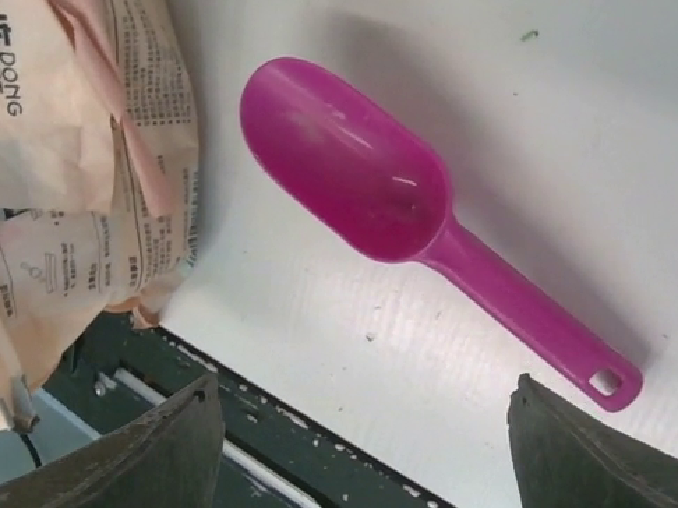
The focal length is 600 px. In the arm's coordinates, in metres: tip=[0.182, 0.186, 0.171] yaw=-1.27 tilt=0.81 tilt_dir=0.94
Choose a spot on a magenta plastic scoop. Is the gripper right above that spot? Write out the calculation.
Magenta plastic scoop: pixel (353, 165)
Going straight down, the gripper lands at: (535, 284)
Error right in the picture ≈ -0.084 m
Error up in the picture ≈ 0.050 m
Picture right, in the arm's axes = (cos(yaw), sin(yaw)) = (cos(-1.27), sin(-1.27)) = (0.296, -0.955)
Picture up, in the arm's axes = (-sin(yaw), cos(yaw)) = (0.955, 0.296)
Move = error right · picture right + error up · picture up = -0.084 · (0.296, -0.955) + 0.050 · (0.955, 0.296) = (0.023, 0.095) m
Target = tip + move = (0.182, 0.186) + (0.023, 0.095) = (0.205, 0.281) m
Distance to move = √(0.023² + 0.095²) = 0.098 m
Lined up (within 0.02 m)? 0.098 ≥ 0.02, so no
